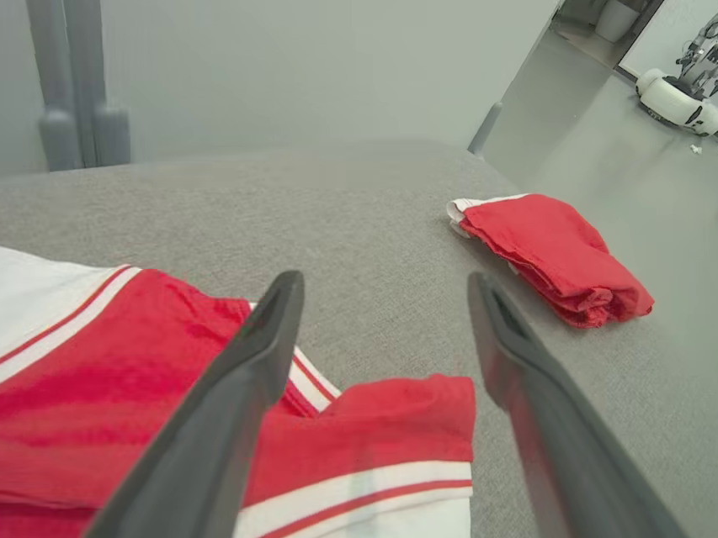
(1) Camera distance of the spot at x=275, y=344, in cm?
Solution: Maybe 8.8 centimetres.
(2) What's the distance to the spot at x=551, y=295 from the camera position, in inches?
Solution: Approximately 12.6 inches.
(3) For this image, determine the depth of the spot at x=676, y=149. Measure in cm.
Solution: That's 251.9 centimetres.
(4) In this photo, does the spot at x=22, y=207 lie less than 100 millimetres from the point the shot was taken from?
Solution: no
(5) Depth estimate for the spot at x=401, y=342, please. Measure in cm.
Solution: Its depth is about 26.4 centimetres.
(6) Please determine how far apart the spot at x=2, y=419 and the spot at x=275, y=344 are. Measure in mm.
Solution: About 152 millimetres.
